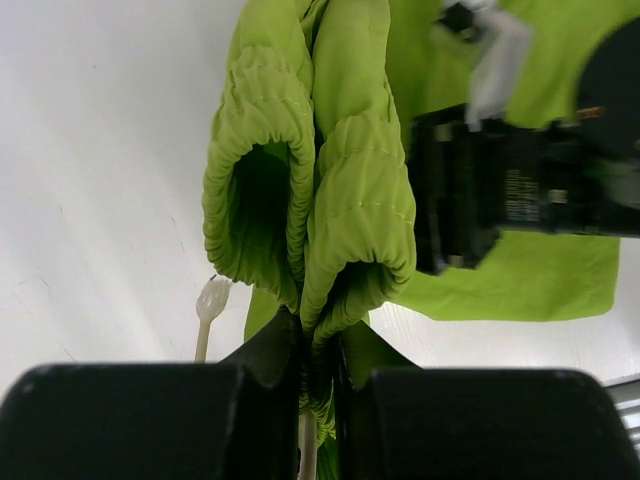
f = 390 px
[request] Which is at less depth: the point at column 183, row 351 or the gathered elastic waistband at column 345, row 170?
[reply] The gathered elastic waistband at column 345, row 170.
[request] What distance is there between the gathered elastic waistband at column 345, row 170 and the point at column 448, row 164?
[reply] 14.2cm.
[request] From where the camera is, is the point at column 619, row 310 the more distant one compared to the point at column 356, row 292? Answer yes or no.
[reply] Yes.
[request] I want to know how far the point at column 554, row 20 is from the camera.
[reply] 29.3cm.
